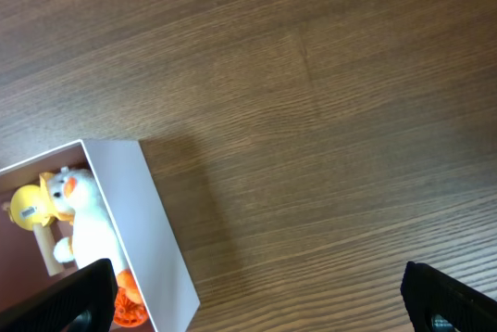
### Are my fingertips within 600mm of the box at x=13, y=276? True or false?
True.

